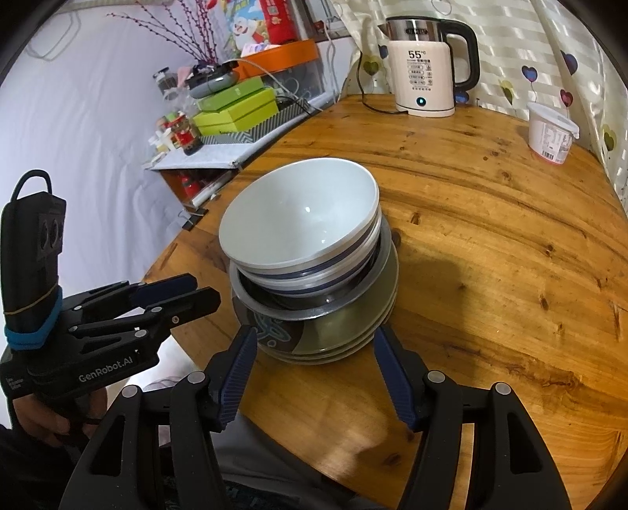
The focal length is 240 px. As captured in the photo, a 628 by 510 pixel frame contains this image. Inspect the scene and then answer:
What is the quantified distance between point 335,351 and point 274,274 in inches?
2.91

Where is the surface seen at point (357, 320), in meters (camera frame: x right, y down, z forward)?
(0.031, 0.039, 0.167)

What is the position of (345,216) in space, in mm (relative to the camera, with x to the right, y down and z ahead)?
(24, -38, 179)

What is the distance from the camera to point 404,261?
0.223 m

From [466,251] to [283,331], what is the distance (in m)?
0.190

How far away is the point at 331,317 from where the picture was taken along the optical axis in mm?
176

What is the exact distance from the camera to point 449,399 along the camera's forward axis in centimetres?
6.0

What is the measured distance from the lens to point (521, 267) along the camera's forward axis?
0.177m

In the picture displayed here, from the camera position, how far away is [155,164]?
31.35 inches

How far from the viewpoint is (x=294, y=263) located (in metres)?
0.124

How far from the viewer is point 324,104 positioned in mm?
650

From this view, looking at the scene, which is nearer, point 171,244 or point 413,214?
point 413,214

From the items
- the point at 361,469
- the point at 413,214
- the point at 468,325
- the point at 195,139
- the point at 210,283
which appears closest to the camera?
the point at 361,469

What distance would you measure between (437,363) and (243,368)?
14.8cm

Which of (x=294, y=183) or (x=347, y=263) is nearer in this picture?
(x=347, y=263)

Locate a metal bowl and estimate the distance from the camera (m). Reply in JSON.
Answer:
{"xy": [315, 306], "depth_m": 0.151}

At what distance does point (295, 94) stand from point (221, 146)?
0.929 feet

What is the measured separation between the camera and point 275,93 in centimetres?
56.5
